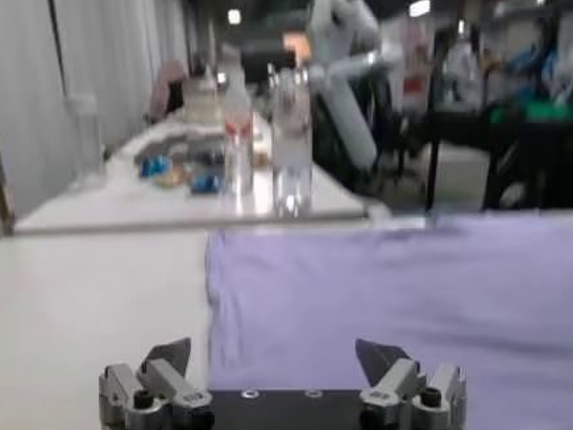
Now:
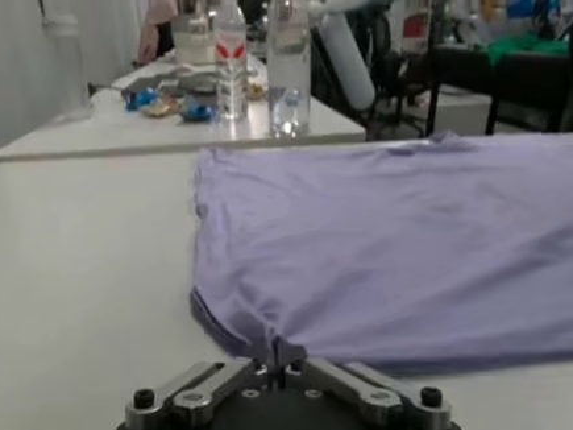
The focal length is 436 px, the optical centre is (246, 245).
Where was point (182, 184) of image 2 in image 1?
[191, 265]
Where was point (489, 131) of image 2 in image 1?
[489, 192]
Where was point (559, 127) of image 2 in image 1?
[556, 186]
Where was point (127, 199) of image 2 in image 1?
[139, 282]
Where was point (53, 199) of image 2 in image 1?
[71, 280]
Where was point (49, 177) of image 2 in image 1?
[67, 254]
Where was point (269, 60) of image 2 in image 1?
[274, 141]
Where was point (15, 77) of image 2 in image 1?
[32, 134]
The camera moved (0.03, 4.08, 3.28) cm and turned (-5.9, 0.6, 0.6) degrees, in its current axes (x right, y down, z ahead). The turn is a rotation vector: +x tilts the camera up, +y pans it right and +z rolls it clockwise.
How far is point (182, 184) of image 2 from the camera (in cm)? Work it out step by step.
In image 1: (191, 265)
Lens distortion: small
Corrected for the turn = (191, 265) rotated by (5.9, -0.6, -0.6) degrees = (186, 221)
Disparity in y = 221 − 184 = 37 px
Pixels from centre = 221 − 245 = -24 px
Depth = (focal length × move down − pixels from centre × move ahead) / disparity = (436 × 4.08 − (-24) × 3.28) / 37 = (1778.88 − (-78.72)) / 37 = 1857.6 / 37 = 50.2 cm
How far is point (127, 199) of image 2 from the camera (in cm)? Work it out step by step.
In image 1: (139, 282)
Lens distortion: small
Corrected for the turn = (139, 282) rotated by (5.9, -0.6, -0.6) degrees = (135, 238)
Disparity in y = 238 − 199 = 39 px
Pixels from centre = 238 − 245 = -7 px
Depth = (focal length × move down − pixels from centre × move ahead) / disparity = (436 × 4.08 − (-7) × 3.28) / 39 = (1778.88 − (-22.96)) / 39 = 1801.84 / 39 = 46.2 cm
